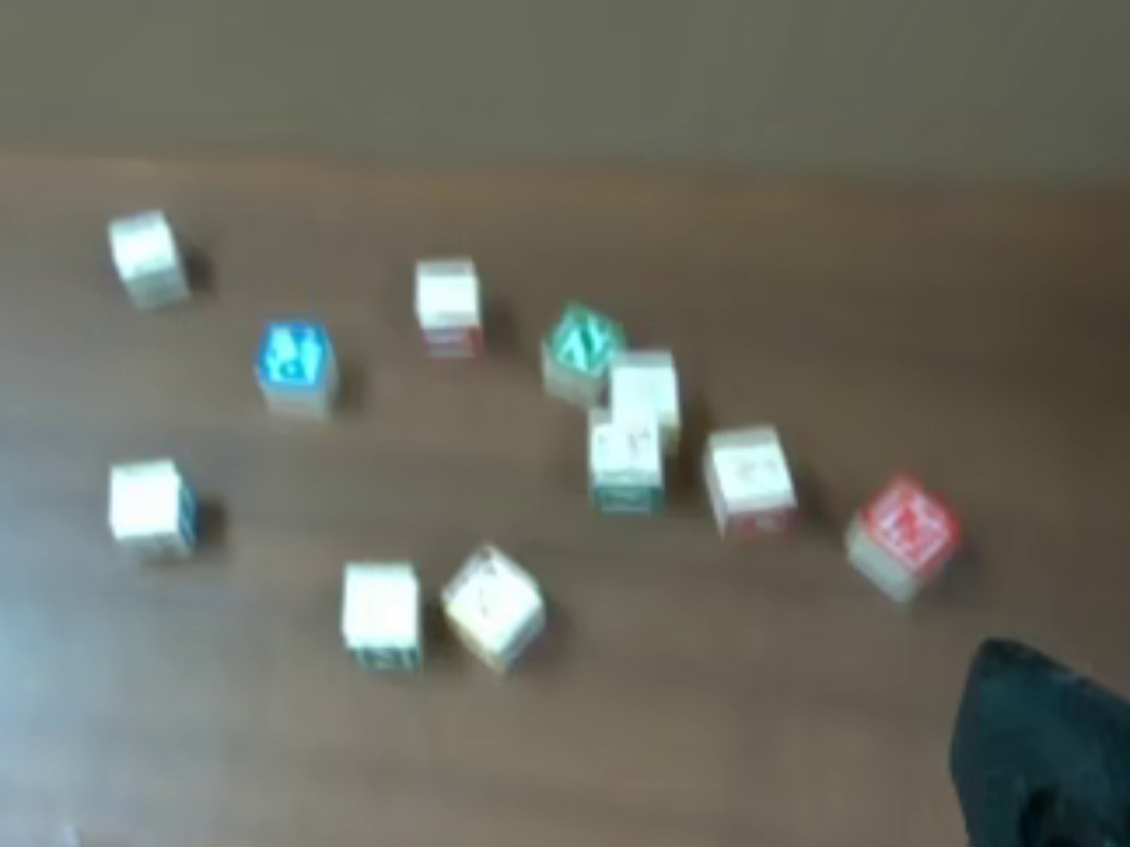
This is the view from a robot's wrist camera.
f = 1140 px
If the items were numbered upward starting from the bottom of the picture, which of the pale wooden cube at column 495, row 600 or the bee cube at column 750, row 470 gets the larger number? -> The bee cube
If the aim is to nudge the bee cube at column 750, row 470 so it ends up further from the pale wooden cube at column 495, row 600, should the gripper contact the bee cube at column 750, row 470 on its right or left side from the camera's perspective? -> Left
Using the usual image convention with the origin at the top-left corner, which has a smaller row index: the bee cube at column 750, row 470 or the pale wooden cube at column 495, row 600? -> The bee cube
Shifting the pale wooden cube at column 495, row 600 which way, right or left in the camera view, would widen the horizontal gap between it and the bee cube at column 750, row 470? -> Left
